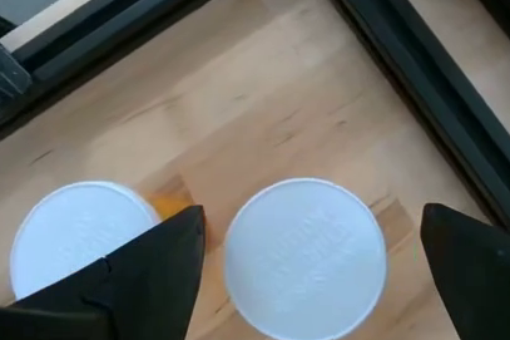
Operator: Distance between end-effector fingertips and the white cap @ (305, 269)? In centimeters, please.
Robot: About 1.4 cm
